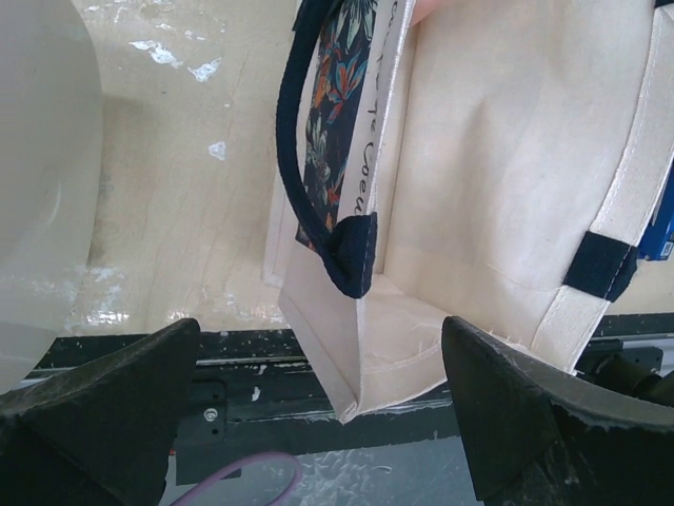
Operator: Please estimate how far the spot at pixel column 424, row 288 lies from the spot at pixel column 142, row 489. I need it in inches.
Robot: 12.0
Operator: Compare the depth of the spot at pixel column 251, row 211 and the spot at pixel column 126, row 370. Which is farther?
Robot: spot at pixel column 251, row 211
Operator: Which is the more faraway one, the spot at pixel column 544, row 178 or the spot at pixel column 142, row 489?
Robot: spot at pixel column 544, row 178
Operator: Please tell me whether the spot at pixel column 131, row 250 or the spot at pixel column 441, row 468 is farther from the camera.
Robot: spot at pixel column 441, row 468
Operator: I need to know if the spot at pixel column 424, row 288 is closer than 10 in to the camera.
Robot: No.
Operator: If I drew a straight line from the spot at pixel column 441, row 468 to the spot at pixel column 126, row 370, how long would it be (inches)?
Robot: 20.5
Operator: Estimate the distance that separates the spot at pixel column 251, row 211 and the spot at pixel column 131, row 250. I need it in inches.
Robot: 4.6
